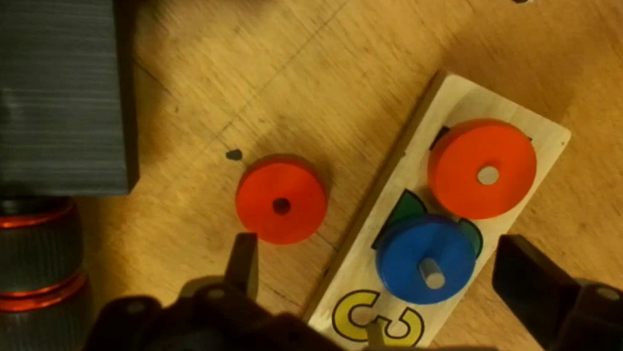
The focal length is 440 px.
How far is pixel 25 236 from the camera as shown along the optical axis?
138mm

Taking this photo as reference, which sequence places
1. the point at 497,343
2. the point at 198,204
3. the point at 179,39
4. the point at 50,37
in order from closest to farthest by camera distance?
the point at 50,37 → the point at 179,39 → the point at 198,204 → the point at 497,343

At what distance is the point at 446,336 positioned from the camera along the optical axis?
0.208 meters

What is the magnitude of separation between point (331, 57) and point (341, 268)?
0.273 feet

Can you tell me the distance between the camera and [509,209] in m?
0.165

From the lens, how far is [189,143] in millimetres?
176

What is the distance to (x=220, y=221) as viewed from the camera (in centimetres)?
18.7

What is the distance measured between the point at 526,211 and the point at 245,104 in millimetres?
124

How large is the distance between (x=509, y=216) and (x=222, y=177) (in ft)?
0.375

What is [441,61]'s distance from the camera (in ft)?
0.553

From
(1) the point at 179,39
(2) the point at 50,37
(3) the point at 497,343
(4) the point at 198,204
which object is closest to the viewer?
(2) the point at 50,37

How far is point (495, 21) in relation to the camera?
6.48 inches

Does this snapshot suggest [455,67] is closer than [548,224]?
Yes

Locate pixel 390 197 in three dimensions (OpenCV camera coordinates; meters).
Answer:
(0.030, 0.008, 0.172)

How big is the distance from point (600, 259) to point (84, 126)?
0.692 ft

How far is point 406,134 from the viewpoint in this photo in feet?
0.557

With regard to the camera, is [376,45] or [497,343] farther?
[497,343]

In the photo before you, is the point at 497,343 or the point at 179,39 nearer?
the point at 179,39

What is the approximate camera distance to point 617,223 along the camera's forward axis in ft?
0.626

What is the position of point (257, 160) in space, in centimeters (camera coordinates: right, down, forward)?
(-2.2, -0.6, 17.8)

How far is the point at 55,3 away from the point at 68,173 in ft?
0.167

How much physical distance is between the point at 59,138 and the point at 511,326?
0.662 feet

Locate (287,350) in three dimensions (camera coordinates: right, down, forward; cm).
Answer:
(-0.5, 3.4, 8.5)
